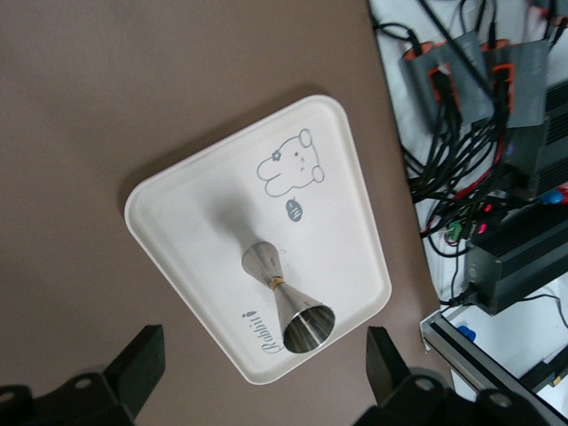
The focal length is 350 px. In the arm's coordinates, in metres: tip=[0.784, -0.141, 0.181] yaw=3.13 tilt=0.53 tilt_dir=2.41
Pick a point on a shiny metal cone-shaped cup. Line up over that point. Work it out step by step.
Shiny metal cone-shaped cup: pixel (306, 319)
Where the gripper would land: (195, 211)
Error right in the image ≈ 0.059 m
Error up in the image ≈ -0.062 m
Image right, in the arm's axes = (cos(yaw), sin(yaw)) = (cos(3.13), sin(3.13)) = (-1.000, 0.012)
Image up, in the arm's axes = (-sin(yaw), cos(yaw)) = (-0.012, -1.000)
Move = error right · image right + error up · image up = 0.059 · (-1.000, 0.012) + (-0.062) · (-0.012, -1.000) = (-0.058, 0.063) m
Goal = tip + move = (0.784, -0.141) + (-0.058, 0.063) = (0.726, -0.078) m
Distance to move = √((-0.058)² + 0.063²) = 0.086 m
Already lined up (within 0.02 m)? 0.086 ≥ 0.02, so no
